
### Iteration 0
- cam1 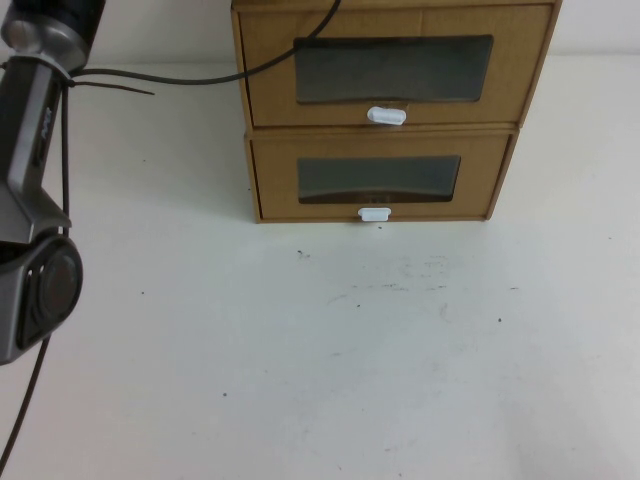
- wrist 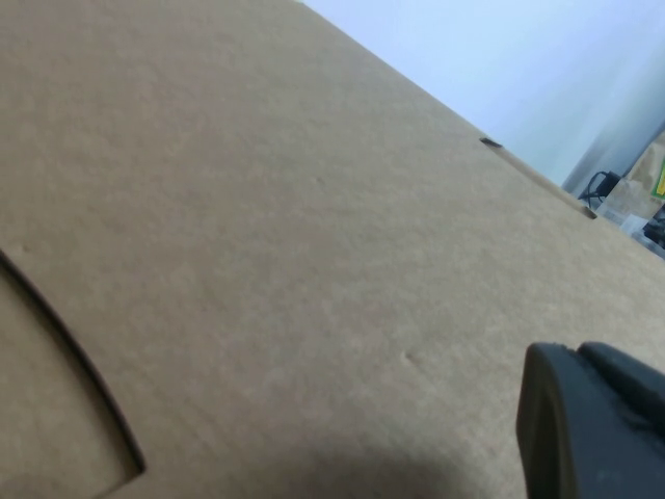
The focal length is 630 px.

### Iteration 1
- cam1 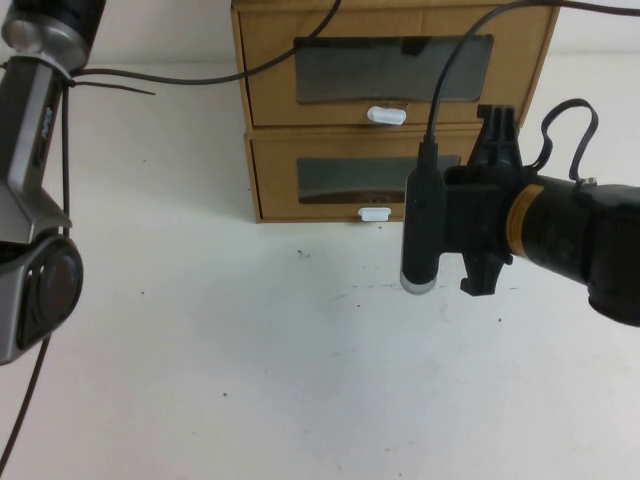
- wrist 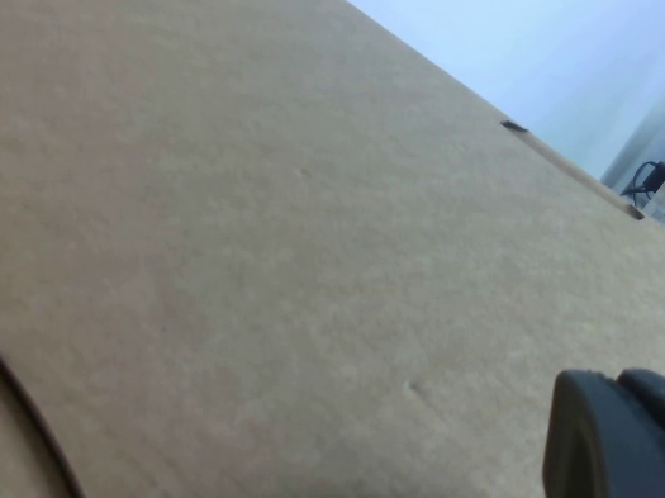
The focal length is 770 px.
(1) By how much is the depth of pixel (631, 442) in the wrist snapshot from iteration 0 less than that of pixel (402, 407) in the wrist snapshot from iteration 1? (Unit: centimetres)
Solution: 7.4 centimetres.
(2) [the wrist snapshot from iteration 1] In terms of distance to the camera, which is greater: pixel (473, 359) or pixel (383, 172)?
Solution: Pixel (383, 172).
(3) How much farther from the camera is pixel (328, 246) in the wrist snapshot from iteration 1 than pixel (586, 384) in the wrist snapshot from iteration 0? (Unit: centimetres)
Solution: 9.8 centimetres.
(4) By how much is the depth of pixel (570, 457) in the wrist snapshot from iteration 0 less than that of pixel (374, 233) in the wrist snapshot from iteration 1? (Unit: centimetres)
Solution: 13.1 centimetres.
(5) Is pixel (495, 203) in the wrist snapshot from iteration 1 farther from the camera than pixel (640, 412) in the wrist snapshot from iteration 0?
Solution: Yes.
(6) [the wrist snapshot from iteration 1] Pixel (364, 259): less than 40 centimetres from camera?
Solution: Yes.
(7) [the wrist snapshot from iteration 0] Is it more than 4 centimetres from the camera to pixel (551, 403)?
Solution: Yes.
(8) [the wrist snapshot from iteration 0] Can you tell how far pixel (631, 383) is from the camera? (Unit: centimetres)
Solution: Around 9.8 centimetres.
